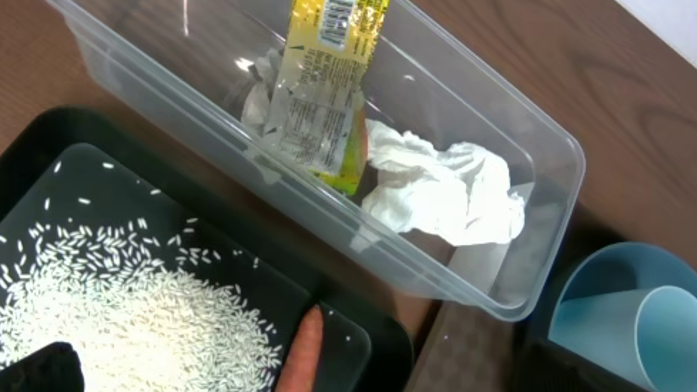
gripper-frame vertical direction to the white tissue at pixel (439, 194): down
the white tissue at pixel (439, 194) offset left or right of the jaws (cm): right by 9
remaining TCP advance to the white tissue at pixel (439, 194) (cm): 20
